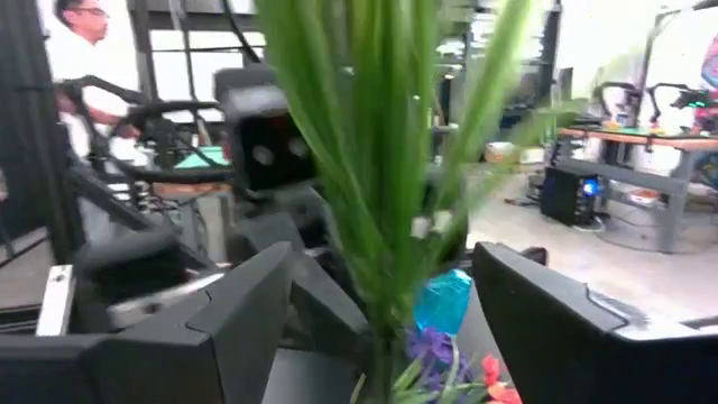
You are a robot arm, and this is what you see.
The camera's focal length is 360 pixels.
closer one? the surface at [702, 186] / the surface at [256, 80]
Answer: surface at [256, 80]
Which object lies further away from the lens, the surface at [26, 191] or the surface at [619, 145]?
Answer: surface at [619, 145]
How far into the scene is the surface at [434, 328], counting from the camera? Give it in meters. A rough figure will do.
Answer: 0.45
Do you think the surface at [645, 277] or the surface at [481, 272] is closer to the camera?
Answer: surface at [481, 272]
